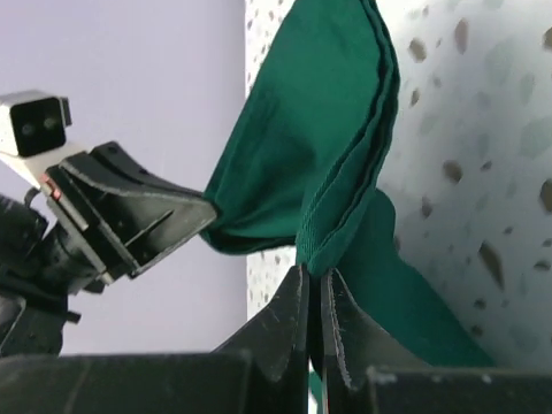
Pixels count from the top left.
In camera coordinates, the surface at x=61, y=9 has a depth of 23.4 inches.
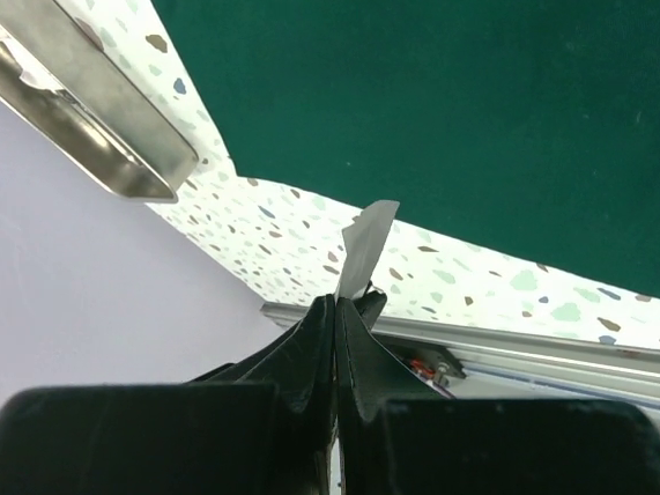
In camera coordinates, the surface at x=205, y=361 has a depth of 29.9 inches.
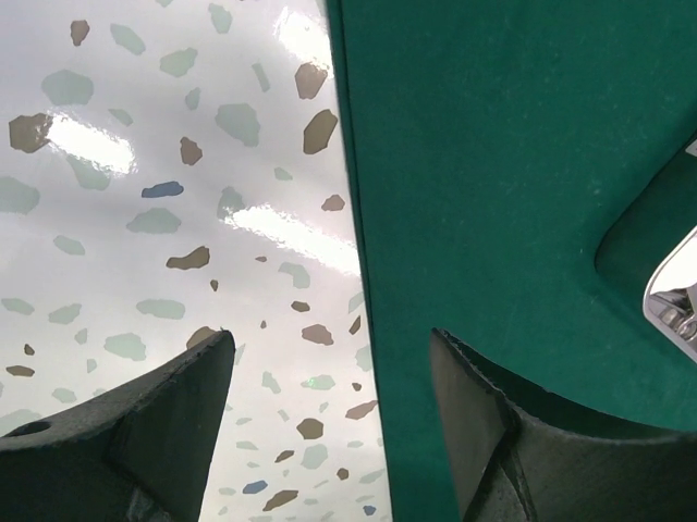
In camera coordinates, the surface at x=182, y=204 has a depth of 7.1 inches.
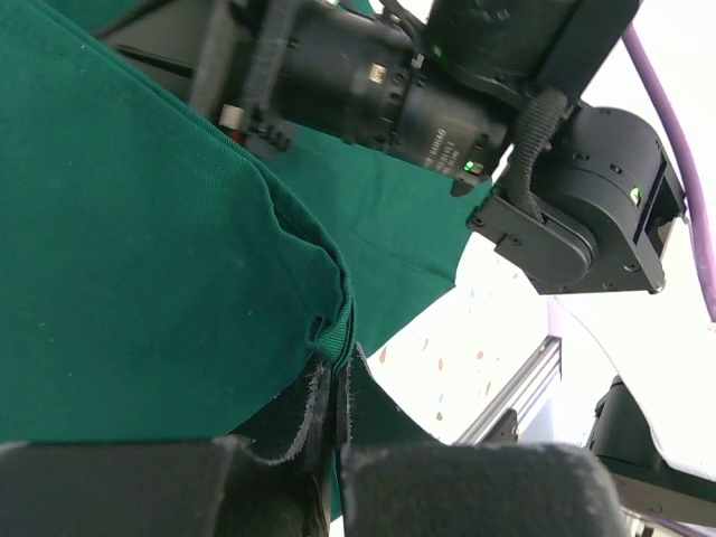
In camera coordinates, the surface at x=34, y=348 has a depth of 7.3 inches.
